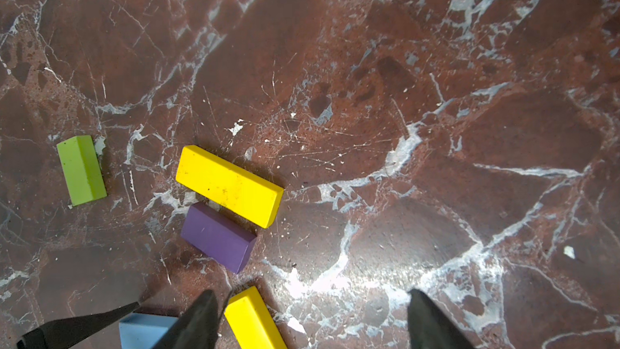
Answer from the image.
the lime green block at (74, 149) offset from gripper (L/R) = Left by 23 cm.
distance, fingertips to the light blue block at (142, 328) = 25 cm.
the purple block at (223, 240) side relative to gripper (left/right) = Left.
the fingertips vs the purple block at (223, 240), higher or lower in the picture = Lower.
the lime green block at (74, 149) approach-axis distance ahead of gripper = 17 cm.
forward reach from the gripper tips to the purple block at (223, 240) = 11 cm.
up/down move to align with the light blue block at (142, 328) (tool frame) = Down by 17 cm.
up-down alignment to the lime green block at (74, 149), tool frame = Down by 4 cm.
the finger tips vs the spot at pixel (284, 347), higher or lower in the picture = Higher.
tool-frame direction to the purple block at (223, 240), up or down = Down.
